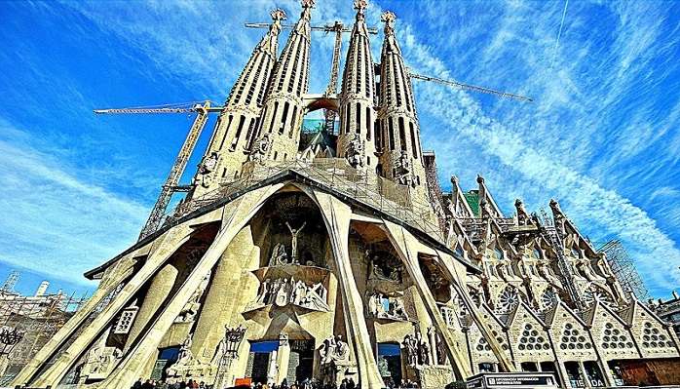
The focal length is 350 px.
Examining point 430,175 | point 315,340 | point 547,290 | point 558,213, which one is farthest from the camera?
point 430,175

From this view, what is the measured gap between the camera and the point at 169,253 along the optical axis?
1721 centimetres

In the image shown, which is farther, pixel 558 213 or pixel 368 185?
pixel 558 213

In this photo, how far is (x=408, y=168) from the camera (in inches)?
915

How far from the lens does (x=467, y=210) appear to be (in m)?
34.9

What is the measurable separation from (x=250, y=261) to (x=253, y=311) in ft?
9.28

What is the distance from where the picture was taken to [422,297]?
48.5ft

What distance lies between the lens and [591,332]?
58.5 ft

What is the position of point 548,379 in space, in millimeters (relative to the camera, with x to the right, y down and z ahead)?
(4421, 3913, 7346)

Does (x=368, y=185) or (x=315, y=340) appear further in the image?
(x=368, y=185)

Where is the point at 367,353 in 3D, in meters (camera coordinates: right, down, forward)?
(0.97, 5.57, 12.18)

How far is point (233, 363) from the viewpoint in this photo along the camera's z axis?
15.4 m

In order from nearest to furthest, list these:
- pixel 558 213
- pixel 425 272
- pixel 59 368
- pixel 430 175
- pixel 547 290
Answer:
pixel 59 368 → pixel 425 272 → pixel 547 290 → pixel 558 213 → pixel 430 175

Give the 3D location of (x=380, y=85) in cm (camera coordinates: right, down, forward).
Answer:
(389, -1056, 3354)

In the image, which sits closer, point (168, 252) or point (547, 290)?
point (168, 252)

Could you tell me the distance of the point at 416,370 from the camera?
14097 mm

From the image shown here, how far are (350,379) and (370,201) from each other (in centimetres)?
864

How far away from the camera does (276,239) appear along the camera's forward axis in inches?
836

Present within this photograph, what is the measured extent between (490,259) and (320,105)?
2038 centimetres

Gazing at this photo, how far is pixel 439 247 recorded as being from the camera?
60.2ft

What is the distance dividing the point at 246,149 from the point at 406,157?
11831 mm

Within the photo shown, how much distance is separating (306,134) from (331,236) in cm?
1850

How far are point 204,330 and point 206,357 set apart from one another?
3.97 ft
